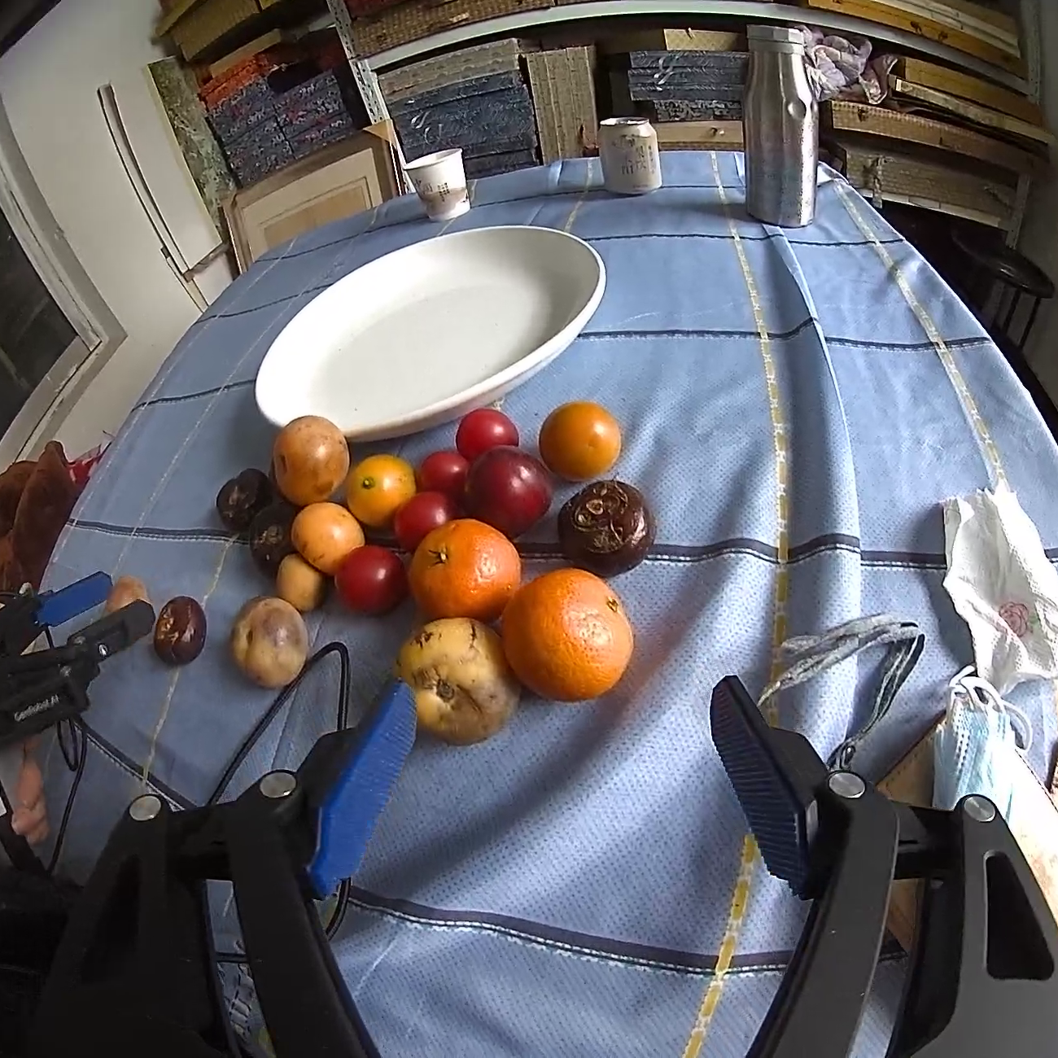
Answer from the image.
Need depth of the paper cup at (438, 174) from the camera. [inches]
Somewhere near 17 inches.
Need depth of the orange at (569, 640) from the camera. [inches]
Somewhere near 6 inches.
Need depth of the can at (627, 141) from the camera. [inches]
Somewhere near 15 inches.
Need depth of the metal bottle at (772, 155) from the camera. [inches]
Somewhere near 12 inches.
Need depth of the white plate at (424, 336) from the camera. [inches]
Somewhere near 13 inches.
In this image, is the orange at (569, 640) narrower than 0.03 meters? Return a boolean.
False
